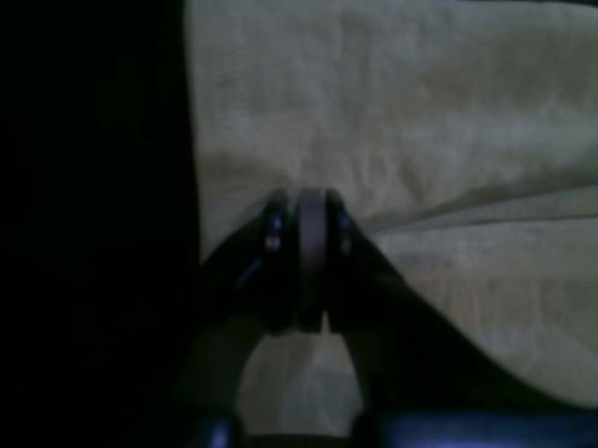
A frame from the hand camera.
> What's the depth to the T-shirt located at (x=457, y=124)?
~0.125m
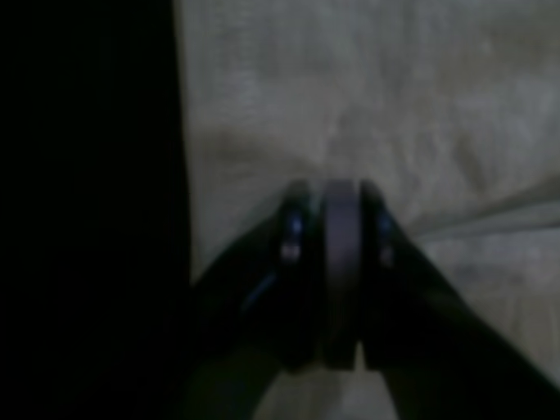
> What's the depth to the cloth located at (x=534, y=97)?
~0.117m
